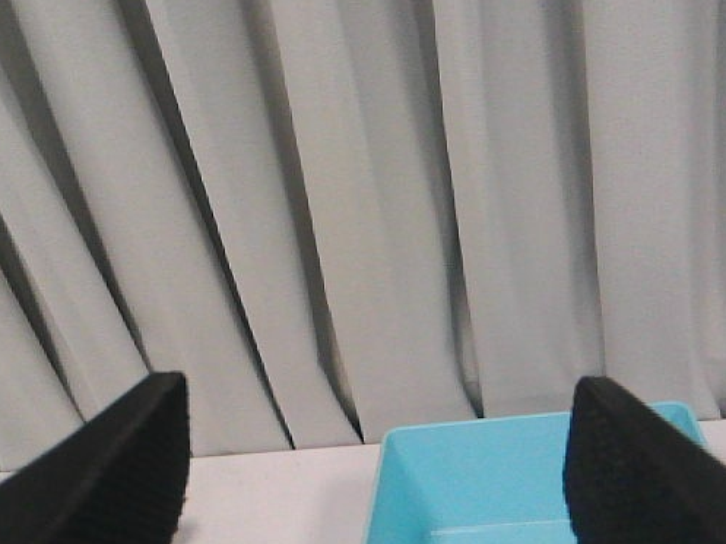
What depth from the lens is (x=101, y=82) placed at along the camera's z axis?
60.0 cm

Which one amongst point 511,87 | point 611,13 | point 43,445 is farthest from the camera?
point 43,445

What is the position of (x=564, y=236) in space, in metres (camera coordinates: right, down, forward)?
(0.172, -0.031, 0.611)

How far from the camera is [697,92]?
0.53 meters

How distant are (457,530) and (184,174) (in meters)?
0.39

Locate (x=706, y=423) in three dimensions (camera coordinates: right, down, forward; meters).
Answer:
(0.314, 0.138, 0.659)

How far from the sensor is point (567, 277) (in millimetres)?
629

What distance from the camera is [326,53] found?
54.6cm

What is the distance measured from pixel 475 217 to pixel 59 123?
374mm

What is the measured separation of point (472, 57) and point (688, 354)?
0.32 m

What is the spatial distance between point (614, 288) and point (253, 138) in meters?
0.33

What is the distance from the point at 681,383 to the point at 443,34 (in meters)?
0.37

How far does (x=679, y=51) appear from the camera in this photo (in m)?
0.51

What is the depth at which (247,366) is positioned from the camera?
72.6 cm

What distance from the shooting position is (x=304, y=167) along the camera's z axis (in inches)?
23.75

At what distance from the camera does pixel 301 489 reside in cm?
70.8

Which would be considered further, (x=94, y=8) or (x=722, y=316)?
(x=722, y=316)

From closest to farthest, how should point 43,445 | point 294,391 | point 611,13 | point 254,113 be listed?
point 611,13, point 254,113, point 294,391, point 43,445

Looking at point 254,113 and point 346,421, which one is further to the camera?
point 346,421

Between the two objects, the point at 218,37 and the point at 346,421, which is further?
the point at 346,421

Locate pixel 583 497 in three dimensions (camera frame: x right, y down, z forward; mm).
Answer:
(33, 34, 109)

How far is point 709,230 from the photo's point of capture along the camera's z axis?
23.20 inches

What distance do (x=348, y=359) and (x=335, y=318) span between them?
0.157 ft
